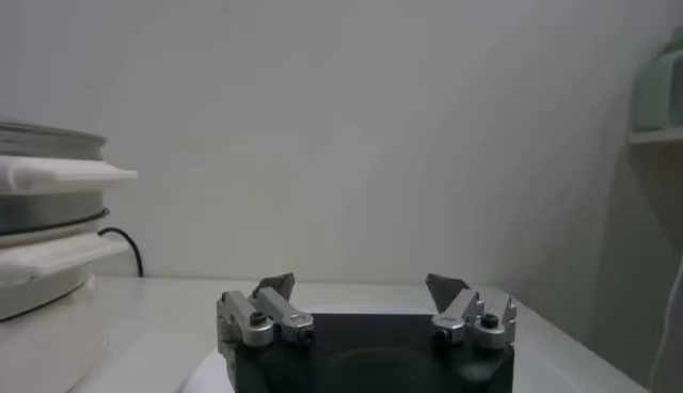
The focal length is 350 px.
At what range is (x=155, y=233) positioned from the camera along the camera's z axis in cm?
59.7

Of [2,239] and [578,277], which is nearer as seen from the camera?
[2,239]

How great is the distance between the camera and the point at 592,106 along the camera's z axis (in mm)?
602

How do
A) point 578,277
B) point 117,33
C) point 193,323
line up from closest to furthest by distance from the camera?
point 193,323, point 117,33, point 578,277

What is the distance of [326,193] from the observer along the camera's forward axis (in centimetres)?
60.1

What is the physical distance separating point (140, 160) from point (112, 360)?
1.142 ft

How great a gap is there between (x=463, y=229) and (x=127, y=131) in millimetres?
602

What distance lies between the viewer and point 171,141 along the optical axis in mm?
588

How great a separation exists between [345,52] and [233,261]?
0.401 m

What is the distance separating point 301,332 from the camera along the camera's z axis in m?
0.140

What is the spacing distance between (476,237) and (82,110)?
0.710m

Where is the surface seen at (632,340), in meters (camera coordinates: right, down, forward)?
(0.540, 0.267, 0.653)

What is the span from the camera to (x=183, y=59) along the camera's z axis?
22.75 inches

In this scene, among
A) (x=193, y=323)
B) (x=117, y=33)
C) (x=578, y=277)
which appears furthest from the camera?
(x=578, y=277)

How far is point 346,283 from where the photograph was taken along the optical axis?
0.615 meters

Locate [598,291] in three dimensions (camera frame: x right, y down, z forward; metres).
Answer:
(0.468, 0.172, 0.641)

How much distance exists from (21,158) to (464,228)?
58.1cm

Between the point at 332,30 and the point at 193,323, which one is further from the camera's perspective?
the point at 332,30

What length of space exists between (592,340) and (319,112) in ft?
2.151

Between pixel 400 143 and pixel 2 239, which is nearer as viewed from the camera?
pixel 2 239

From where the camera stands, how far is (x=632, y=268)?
2.094ft

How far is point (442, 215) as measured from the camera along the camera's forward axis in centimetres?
61.3

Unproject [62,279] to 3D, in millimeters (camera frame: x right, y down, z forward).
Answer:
(-225, 64, 275)
